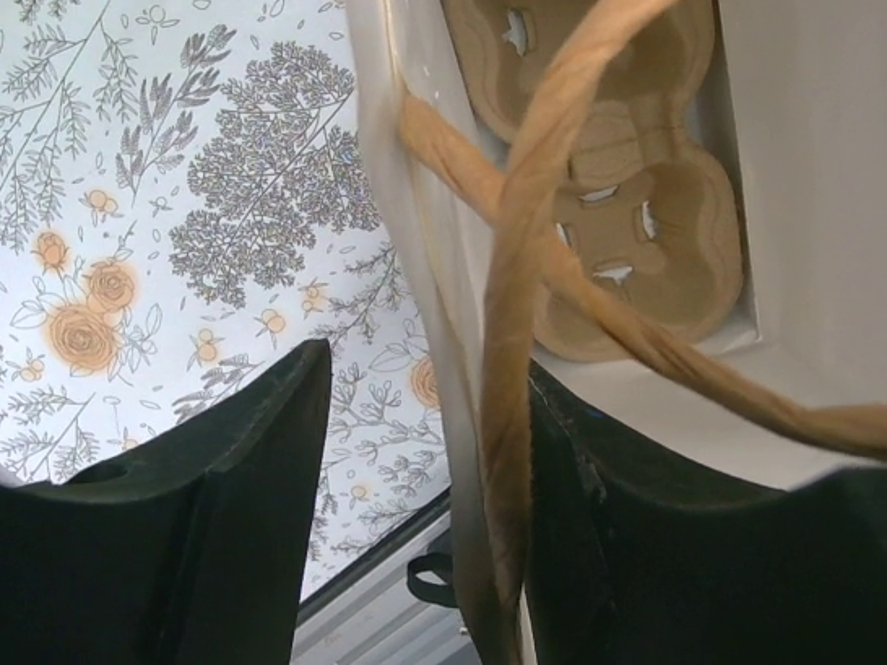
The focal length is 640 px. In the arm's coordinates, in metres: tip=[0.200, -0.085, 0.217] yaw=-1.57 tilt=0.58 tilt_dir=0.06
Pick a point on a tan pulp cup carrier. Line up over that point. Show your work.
Tan pulp cup carrier: at (645, 210)
Spot straight below the gripper: (433, 203)
Gap right in the picture: about 0.108 m
Gap up in the picture: about 0.001 m
Picture right, in the arm's axes = (cos(yaw), sin(yaw)) = (cos(-1.57), sin(-1.57)) = (0.001, -1.000)
Picture up, in the arm's axes = (-sin(yaw), cos(yaw)) = (1.000, 0.001)
Move = gap right * picture right + gap up * picture up = 0.108 * (0.001, -1.000) + 0.001 * (1.000, 0.001) = (0.001, -0.108) m
Target = tip + move = (0.200, -0.085) + (0.001, -0.108) = (0.201, -0.193) m
Length of the move = sqrt(0.001^2 + (-0.108)^2) = 0.108 m
Lined up before moving (within 0.02 m)? 0.108 >= 0.02, so no
